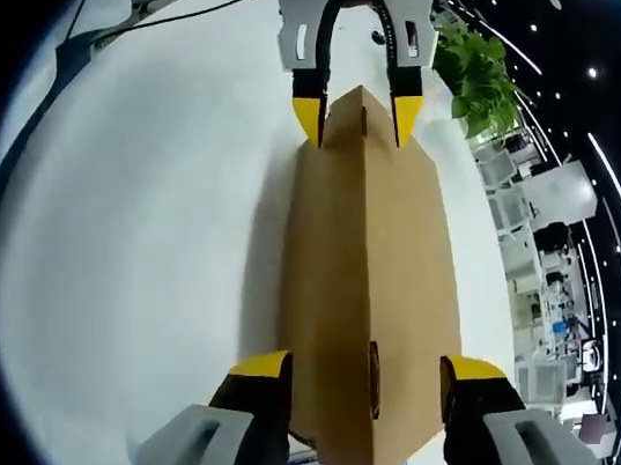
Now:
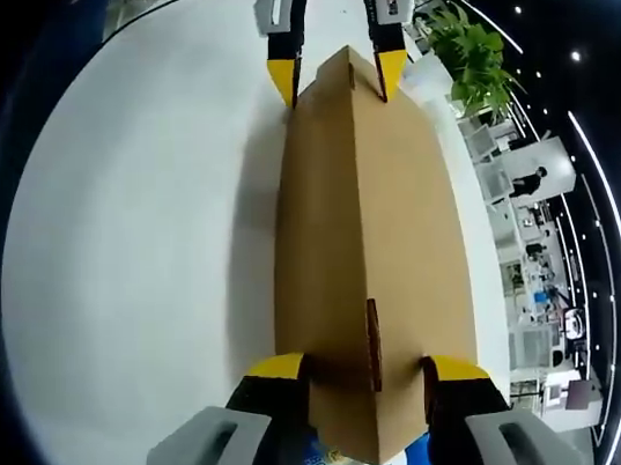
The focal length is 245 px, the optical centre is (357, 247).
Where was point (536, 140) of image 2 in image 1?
[557, 164]
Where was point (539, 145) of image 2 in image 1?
[560, 169]
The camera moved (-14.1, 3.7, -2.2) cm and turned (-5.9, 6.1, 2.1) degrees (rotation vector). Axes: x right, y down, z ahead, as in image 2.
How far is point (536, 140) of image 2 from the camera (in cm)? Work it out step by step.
In image 1: (557, 164)
Lens distortion: too large to triangulate
Estimated depth ~ 396.0 cm
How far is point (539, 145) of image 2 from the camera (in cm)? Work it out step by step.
In image 1: (560, 169)
Lens distortion: too large to triangulate
Estimated depth ~ 385.4 cm
